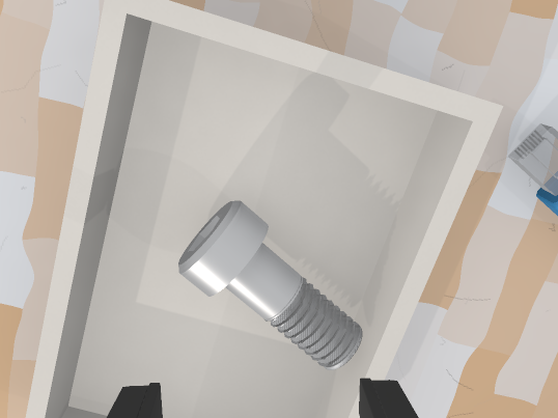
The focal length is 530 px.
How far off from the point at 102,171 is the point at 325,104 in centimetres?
6.0

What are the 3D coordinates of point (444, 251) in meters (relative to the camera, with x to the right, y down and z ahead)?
(0.049, 0.013, 0.158)

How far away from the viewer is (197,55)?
13.7 centimetres

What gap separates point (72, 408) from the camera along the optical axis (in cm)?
16.9

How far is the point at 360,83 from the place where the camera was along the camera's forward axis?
0.115m

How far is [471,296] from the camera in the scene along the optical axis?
6.39 inches

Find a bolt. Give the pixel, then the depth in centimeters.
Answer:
[268,285], 13.5 centimeters

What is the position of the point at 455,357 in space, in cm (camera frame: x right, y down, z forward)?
(5.6, 4.7, 16.9)

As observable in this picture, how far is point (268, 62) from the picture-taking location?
0.138m

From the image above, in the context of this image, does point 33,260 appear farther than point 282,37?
Yes

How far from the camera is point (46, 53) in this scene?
0.139 metres

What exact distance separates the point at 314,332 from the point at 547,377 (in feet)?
0.278

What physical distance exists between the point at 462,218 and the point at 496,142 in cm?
2.3

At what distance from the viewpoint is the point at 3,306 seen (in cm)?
16.1

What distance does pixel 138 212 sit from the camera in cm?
15.0

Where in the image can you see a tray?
(296, 166)

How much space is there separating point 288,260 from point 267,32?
68 millimetres
